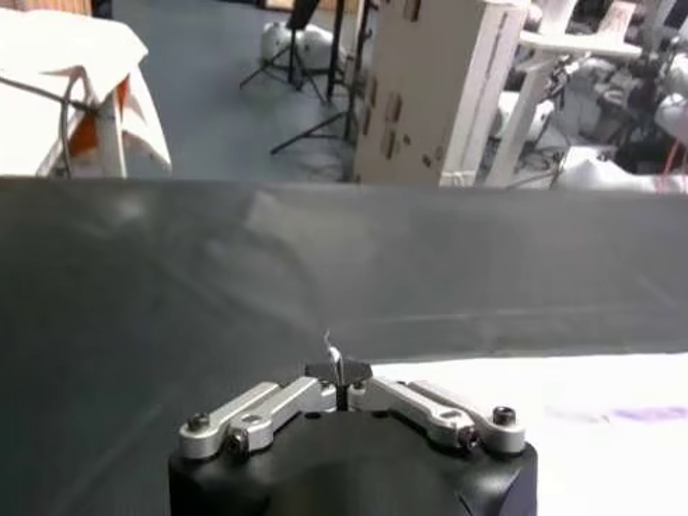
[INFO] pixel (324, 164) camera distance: 2.253 m
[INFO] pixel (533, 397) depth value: 0.261 m
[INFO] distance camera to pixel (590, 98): 3.737 m
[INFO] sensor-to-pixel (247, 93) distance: 2.908 m
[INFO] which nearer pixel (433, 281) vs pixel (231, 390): Pixel (231, 390)
